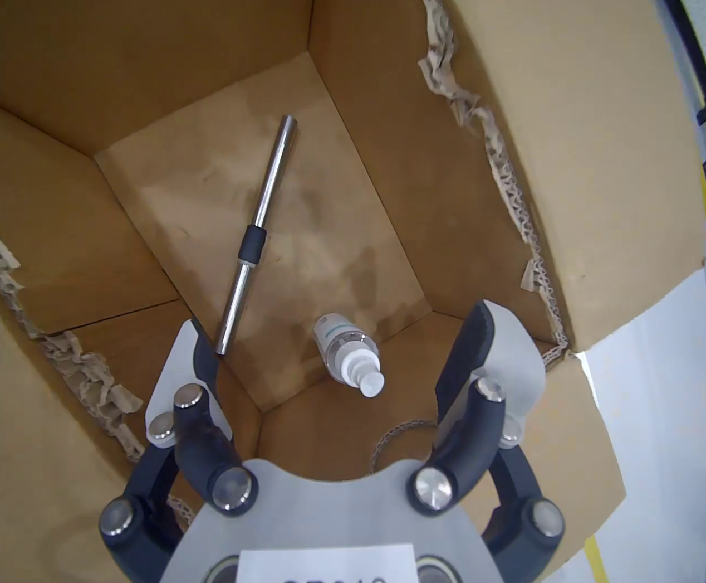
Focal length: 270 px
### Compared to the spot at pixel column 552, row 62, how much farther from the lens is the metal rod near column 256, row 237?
approximately 10.8 centimeters

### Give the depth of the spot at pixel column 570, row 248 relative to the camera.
approximately 15.3 centimeters

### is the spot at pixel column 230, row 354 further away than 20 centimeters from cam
yep

